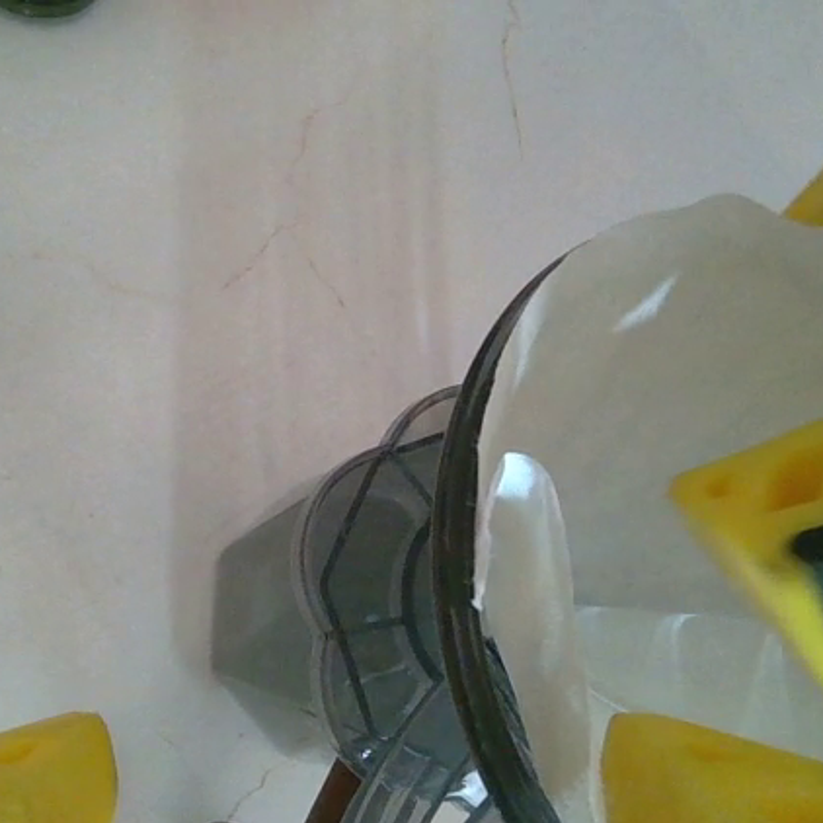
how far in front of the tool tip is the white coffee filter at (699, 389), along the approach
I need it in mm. 47
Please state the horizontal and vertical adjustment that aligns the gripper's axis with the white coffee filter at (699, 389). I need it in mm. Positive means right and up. 55, 30
